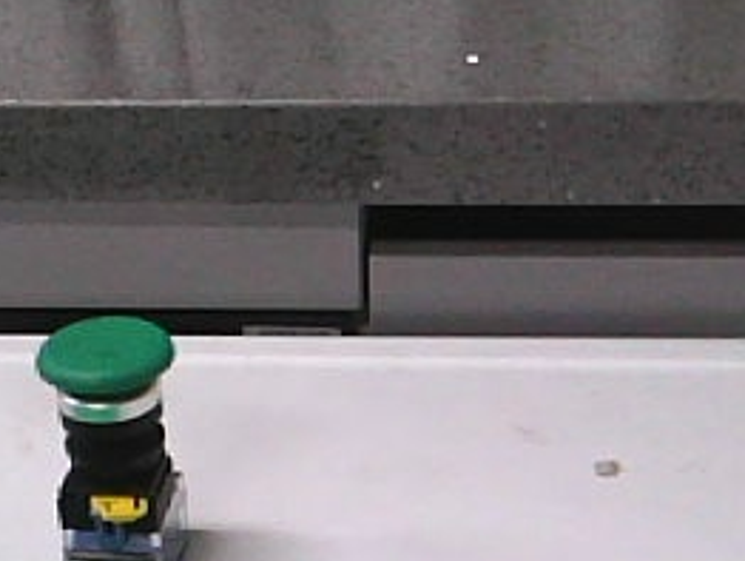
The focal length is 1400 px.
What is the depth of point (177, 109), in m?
0.51
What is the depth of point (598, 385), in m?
0.51
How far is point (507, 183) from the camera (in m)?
0.51
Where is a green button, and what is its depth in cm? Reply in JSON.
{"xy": [103, 357], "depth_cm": 38.2}
